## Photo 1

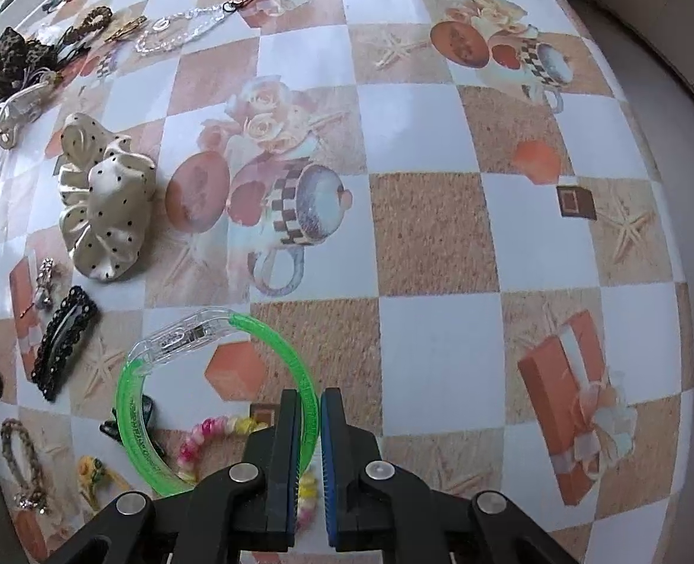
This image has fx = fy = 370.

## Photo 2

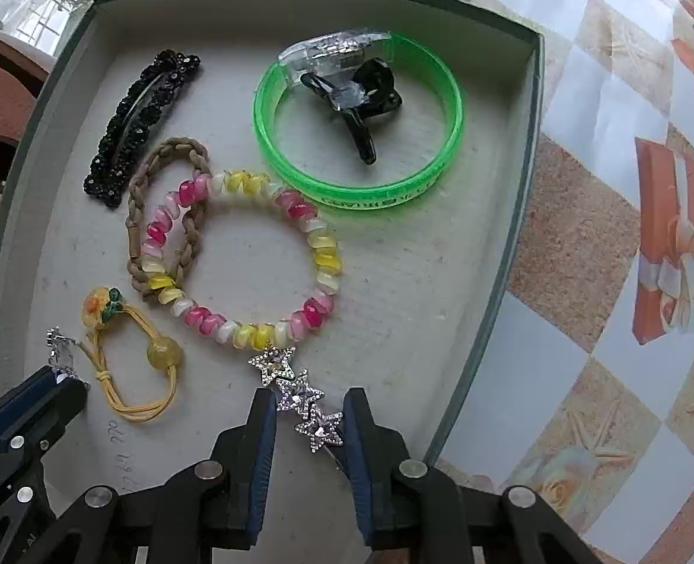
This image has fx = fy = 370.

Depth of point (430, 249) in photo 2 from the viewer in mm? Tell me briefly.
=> Somewhere near 126mm.
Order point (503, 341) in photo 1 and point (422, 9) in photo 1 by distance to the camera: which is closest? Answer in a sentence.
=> It looks like point (503, 341) in photo 1 is nearer.
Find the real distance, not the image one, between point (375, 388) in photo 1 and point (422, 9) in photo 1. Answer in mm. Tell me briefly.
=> Just about 268mm.
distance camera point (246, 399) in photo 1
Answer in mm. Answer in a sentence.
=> The camera is 169mm from point (246, 399) in photo 1.
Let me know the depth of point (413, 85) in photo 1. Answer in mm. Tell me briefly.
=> About 201mm from the camera.
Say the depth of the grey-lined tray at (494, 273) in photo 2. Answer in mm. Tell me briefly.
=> About 99mm.
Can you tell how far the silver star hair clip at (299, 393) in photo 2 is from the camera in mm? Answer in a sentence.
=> I'd estimate 125mm.
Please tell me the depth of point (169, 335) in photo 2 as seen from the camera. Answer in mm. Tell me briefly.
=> Maybe 133mm.
